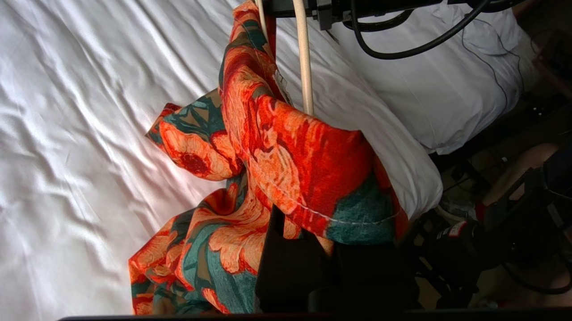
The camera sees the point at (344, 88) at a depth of 26.2 inches.
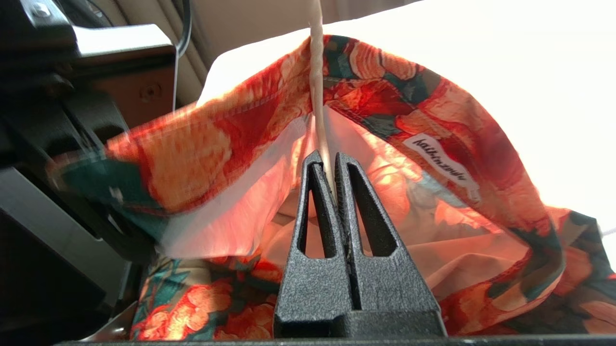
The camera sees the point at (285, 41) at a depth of 28.3 inches.
